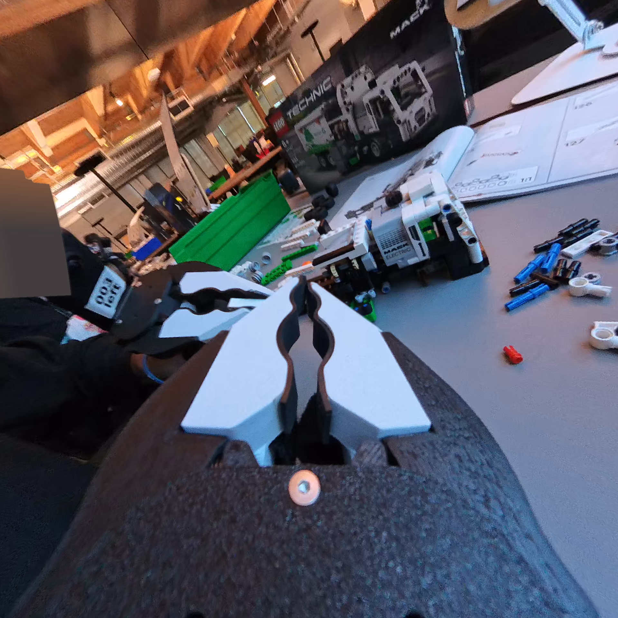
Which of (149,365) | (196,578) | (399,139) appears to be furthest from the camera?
(399,139)

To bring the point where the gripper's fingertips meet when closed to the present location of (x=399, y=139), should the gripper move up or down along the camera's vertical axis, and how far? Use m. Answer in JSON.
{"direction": "up", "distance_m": 0.293}

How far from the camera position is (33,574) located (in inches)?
6.46

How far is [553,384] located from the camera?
0.416 feet

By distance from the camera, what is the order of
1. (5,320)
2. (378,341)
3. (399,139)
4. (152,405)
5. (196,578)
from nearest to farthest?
1. (196,578)
2. (152,405)
3. (378,341)
4. (399,139)
5. (5,320)

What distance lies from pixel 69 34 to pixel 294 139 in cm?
441.7

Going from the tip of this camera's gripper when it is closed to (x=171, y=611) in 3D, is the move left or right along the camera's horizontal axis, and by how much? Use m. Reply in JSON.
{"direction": "left", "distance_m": 0.019}

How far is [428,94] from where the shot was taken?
406 mm

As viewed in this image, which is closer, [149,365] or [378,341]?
[378,341]

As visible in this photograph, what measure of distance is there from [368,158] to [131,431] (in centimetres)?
59.0

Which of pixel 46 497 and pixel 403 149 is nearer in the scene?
pixel 46 497

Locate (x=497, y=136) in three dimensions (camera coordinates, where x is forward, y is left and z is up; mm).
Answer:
(305, -222, 203)

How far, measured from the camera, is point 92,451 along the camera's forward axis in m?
0.40

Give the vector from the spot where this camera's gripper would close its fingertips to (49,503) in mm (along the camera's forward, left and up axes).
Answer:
(51, 203, -168)

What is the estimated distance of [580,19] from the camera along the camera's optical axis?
1.063 ft

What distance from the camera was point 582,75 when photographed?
30.6 cm

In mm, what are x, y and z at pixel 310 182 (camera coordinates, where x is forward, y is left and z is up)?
(631, -4, 307)

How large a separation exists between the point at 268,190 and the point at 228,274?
0.47m

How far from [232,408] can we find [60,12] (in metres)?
4.85

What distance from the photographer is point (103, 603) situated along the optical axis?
3.7 cm

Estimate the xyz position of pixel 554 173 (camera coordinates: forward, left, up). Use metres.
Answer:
(0.222, -0.210, 0.116)

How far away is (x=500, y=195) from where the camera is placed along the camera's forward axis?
238 millimetres

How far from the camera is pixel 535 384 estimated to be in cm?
13.1

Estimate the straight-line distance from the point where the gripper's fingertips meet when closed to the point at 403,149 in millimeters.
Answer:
467

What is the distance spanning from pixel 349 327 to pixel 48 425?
0.47 metres

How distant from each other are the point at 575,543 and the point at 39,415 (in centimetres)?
50.5

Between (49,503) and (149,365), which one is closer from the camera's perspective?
(49,503)
